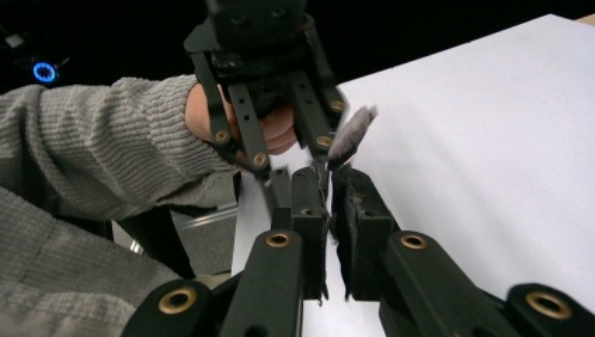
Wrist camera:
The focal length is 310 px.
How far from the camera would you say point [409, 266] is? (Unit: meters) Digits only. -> 0.062
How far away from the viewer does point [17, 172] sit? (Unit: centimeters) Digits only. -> 30.1
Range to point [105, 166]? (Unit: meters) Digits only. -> 0.299
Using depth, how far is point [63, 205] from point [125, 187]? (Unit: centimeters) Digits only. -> 9.0
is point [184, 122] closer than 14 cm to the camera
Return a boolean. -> false
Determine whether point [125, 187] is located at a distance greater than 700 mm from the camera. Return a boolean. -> false
